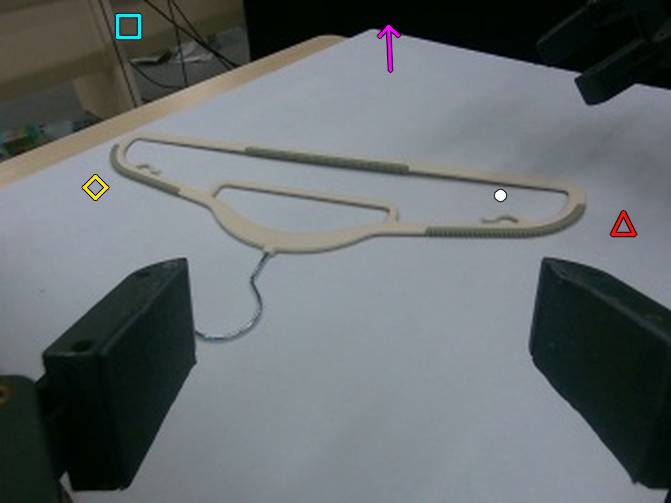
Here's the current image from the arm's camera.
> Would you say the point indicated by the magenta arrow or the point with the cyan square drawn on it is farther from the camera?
the point with the cyan square drawn on it
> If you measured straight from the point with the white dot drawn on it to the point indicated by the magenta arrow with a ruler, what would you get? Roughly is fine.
102 cm
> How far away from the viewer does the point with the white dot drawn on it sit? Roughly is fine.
36 cm
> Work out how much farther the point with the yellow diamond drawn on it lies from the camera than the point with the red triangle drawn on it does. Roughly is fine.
6 cm
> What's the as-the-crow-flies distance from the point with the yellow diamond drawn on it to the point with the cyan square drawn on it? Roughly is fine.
141 cm
